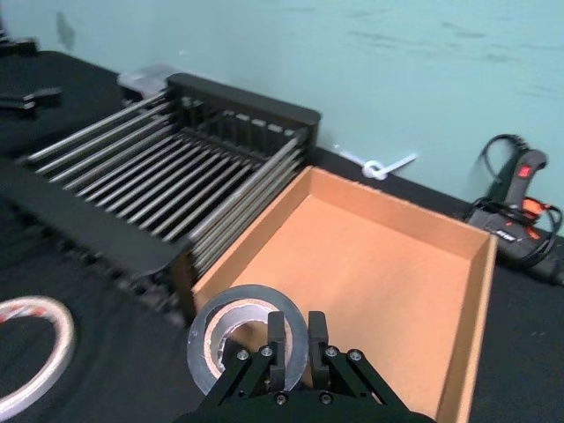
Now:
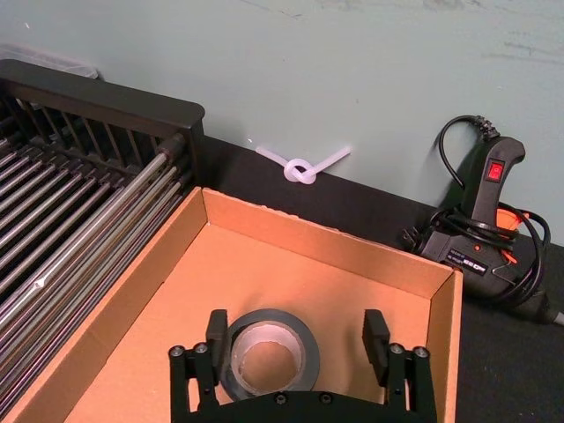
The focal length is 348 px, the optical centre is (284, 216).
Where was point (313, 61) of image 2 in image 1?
[397, 90]
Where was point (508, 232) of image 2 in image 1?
[532, 213]
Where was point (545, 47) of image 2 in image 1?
[563, 89]
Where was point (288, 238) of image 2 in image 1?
[368, 208]
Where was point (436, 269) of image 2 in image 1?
[477, 234]
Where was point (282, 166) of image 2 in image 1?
[360, 166]
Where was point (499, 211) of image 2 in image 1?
[526, 200]
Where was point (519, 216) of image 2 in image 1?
[541, 206]
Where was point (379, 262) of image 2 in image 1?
[435, 228]
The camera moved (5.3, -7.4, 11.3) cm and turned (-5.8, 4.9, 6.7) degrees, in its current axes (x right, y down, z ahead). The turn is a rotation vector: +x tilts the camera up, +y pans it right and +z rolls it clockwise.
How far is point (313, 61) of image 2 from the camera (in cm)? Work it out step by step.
Same point in image 1: (397, 90)
Lens distortion: small
Corrected for the turn = (397, 90) rotated by (5.8, -4.9, -6.7) degrees = (351, 41)
Disparity in x = 351 - 313 = 38 px
Pixels from centre = 351 - 284 = 67 px
Depth = (focal length * move right - pixels from centre * move ahead) / disparity = (348 * 5.3 - 67 * 11.3) / 38 = (1844.4 - 757.1) / 38 = 1087.3 / 38 = 28.6 cm
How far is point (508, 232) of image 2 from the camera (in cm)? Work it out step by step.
Same point in image 1: (532, 213)
Lens distortion: small
Corrected for the turn = (532, 213) rotated by (5.8, -4.9, -6.7) degrees = (488, 153)
Disparity in y = 153 - 232 = -79 px
Pixels from centre = 153 - 216 = -63 px
Depth = (focal length * move down - pixels from centre * move ahead) / disparity = (348 * (-7.4) - (-63) * 11.3) / (-79) = (-2575.2 - (-711.9)) / (-79) = -1863.3 / (-79) = 23.6 cm
